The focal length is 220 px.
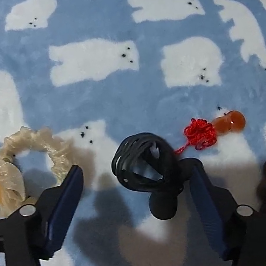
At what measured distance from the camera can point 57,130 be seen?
154mm

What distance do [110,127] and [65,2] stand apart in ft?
0.449

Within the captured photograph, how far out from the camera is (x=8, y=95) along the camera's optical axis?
0.515 ft

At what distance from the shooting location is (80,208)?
14.4cm

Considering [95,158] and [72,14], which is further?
[72,14]

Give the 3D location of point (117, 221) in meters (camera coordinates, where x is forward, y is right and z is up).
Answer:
(0.143, -0.011, -0.062)

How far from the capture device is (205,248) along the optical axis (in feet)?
0.460

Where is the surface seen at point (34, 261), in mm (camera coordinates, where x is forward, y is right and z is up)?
(52, -29, -39)

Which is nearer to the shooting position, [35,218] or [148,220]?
[35,218]

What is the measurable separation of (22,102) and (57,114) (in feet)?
0.110

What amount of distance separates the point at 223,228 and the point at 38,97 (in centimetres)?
15.3

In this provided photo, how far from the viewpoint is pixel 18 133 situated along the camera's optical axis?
144 mm

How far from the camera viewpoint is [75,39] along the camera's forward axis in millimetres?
171

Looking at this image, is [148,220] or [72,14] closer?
[148,220]

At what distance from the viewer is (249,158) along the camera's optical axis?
157 millimetres

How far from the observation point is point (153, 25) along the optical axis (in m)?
0.178

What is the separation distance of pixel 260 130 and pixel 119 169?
12.5 centimetres

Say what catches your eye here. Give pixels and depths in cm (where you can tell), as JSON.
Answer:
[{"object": "polar-bear blanket", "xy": [100, 57], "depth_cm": 16.8}, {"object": "black coiled bracelet", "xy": [143, 165]}, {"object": "red-knot gourd charm", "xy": [216, 127], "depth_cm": 15.6}]
